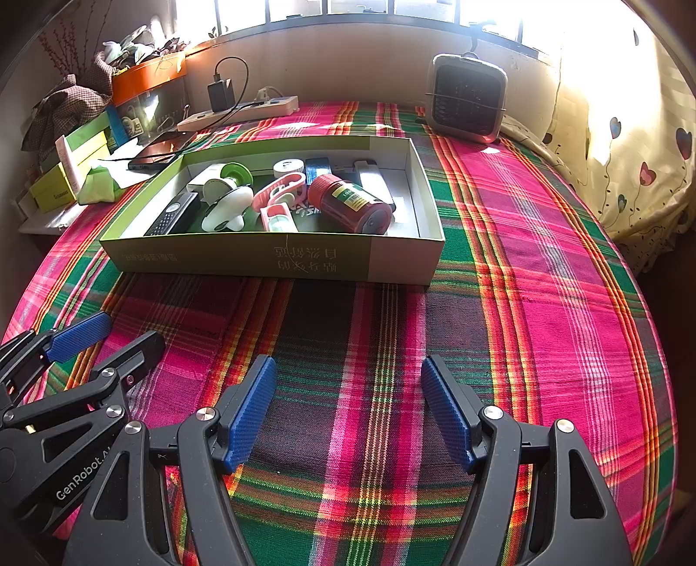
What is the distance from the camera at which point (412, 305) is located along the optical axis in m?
0.146

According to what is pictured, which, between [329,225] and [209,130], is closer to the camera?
[329,225]

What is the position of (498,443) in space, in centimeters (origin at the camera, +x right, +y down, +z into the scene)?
(4.2, 4.2, 5.7)

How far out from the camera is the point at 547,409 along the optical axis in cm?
10.3

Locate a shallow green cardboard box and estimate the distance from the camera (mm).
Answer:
(244,261), 147 mm

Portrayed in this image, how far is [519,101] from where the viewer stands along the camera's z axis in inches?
15.02

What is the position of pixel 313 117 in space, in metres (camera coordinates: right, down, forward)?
(-0.055, -0.295, 0.381)

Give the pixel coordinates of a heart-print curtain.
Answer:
(631,174)

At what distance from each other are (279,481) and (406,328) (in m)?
0.098

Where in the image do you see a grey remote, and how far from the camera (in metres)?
(172, 214), 0.169 metres

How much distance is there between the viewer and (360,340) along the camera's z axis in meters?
0.134

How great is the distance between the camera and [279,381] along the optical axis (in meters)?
0.121

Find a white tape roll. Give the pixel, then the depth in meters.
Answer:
(288,166), 0.211 meters

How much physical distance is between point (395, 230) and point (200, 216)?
163 mm

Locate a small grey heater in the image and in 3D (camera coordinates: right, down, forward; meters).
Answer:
(470, 102), at (0.177, -0.269, 0.280)

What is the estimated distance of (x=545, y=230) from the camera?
0.194 metres

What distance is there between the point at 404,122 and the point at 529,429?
17.67 inches

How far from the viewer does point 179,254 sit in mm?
144

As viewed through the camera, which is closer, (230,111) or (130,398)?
(130,398)

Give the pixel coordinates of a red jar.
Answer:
(350, 203)

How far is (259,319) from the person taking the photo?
5.61 inches

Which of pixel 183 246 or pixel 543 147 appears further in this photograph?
pixel 543 147

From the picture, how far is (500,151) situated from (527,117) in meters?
0.260
